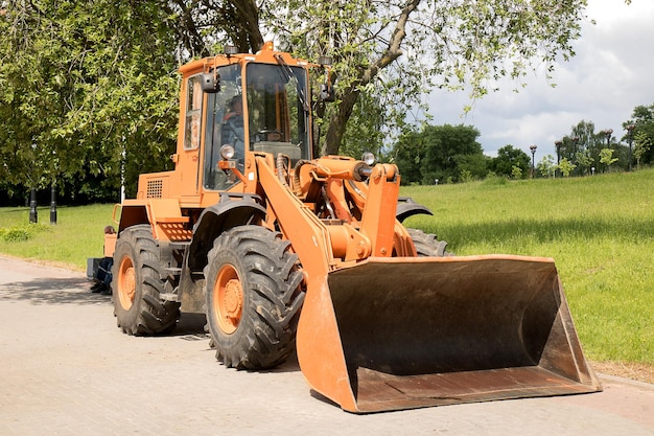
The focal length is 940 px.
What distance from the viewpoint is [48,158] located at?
15.0 meters

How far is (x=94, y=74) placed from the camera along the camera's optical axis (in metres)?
14.5

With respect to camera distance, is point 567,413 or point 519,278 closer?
point 567,413

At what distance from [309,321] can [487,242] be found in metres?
10.8

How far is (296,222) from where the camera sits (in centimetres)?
898

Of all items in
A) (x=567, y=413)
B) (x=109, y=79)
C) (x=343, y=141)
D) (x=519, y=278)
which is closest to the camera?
(x=567, y=413)

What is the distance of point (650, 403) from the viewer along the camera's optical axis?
786 cm

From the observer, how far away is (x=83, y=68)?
14.9m

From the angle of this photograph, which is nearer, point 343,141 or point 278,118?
point 278,118

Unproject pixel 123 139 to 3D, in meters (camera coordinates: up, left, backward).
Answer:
(1.20, 3.12, -14.46)

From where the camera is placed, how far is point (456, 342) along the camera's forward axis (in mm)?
8633

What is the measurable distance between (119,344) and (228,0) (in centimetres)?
848

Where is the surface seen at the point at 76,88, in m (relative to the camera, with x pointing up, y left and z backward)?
(1.98, 3.83, -14.42)

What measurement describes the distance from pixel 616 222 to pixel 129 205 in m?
11.7

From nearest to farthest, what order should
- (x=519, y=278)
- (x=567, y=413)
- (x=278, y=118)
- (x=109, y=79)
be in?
(x=567, y=413), (x=519, y=278), (x=278, y=118), (x=109, y=79)

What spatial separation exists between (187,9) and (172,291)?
6595mm

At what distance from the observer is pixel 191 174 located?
11.3 meters

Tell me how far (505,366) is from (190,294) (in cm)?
382

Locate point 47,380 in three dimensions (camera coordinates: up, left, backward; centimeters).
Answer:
(-150, 259, -873)

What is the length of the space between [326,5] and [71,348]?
289 inches

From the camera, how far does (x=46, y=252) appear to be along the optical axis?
1042 inches

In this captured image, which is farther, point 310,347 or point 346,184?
point 346,184

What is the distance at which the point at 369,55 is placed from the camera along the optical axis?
52.0ft
